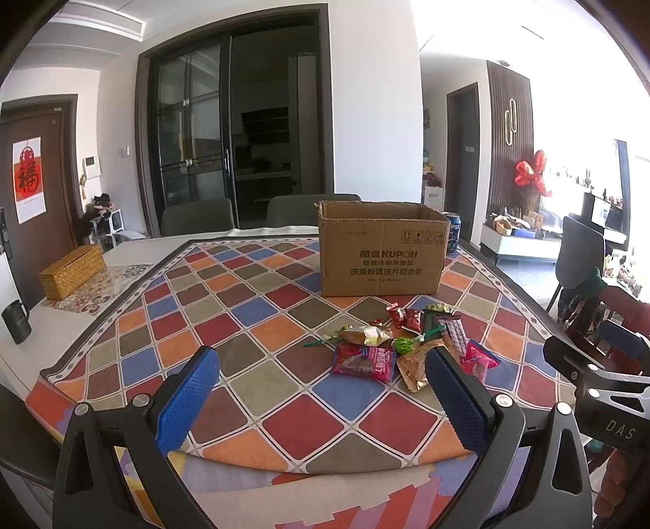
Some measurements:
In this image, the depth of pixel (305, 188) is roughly 69.3 inches.
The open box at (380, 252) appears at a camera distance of 16.4 inches.
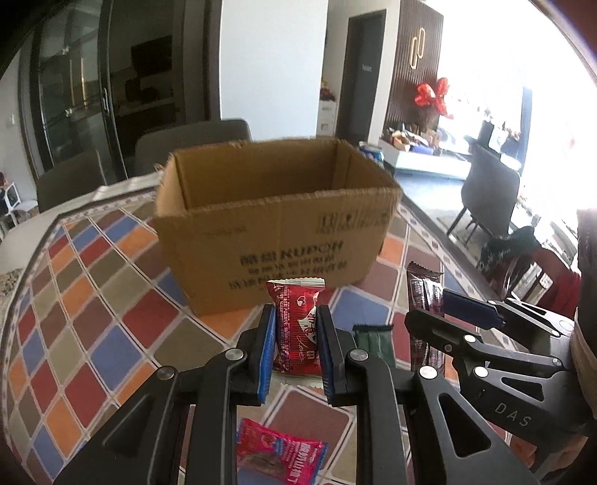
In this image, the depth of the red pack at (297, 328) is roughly 4.3 inches.
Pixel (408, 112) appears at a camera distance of 79.3 inches.
